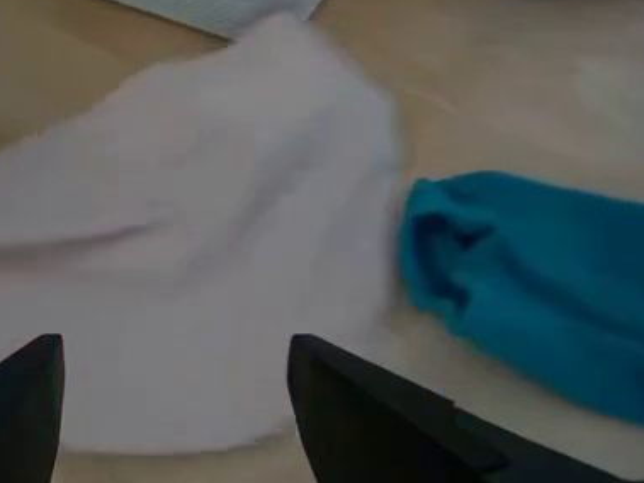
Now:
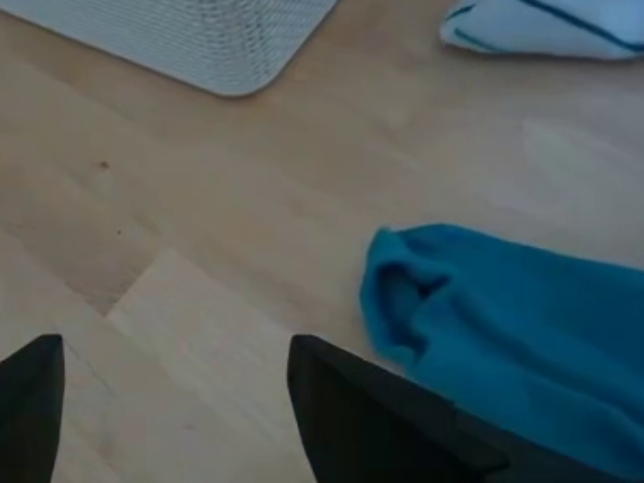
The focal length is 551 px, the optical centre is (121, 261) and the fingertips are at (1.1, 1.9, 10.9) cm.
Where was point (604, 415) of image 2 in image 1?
out of view
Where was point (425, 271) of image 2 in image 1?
[467, 221]
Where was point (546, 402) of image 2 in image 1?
[592, 350]
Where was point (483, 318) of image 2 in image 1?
[528, 268]
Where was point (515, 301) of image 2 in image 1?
[563, 249]
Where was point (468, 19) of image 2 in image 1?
out of view
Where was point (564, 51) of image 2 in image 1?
out of view
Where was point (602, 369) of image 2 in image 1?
out of view
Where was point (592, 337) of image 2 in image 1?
out of view
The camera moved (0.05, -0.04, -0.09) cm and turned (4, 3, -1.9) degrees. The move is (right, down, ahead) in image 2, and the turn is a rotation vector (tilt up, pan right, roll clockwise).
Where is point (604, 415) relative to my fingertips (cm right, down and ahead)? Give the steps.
Match in image 1: out of view, so can't triangulate
Depth ≈ 17.0 cm
Right of the camera ≈ 15.1 cm
Down from the camera ≈ 4.8 cm
From the fingertips = (right, down, depth) - fingertips = (15.1, 4.8, 17.0) - (1.1, 1.9, 10.9) = (14.0, 2.9, 6.1) cm
Would the fingertips close on that exact spot? no
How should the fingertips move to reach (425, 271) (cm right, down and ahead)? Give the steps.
Match in image 1: (467, 221)
Lens distortion: small
Corrected for the turn = (467, 221) rotated by (-4, -3, 1.9) degrees = (428, 271)
Parallax in x = 428 - 425 = 3 px, too small to triangulate
Depth ≈ 20.1 cm
Right of the camera = (x - centre x) × depth / focal length = (425 - 121) × 20.1 / 551 = 11.1 cm
Down from the camera = (y - centre y) × depth / focal length = (271 - 261) × 20.1 / 551 = 0.4 cm
From the fingertips = (right, down, depth) - fingertips = (11.1, 0.4, 20.1) - (1.1, 1.9, 10.9) = (10.0, -1.5, 9.2) cm
Would the fingertips close on that exact spot? no
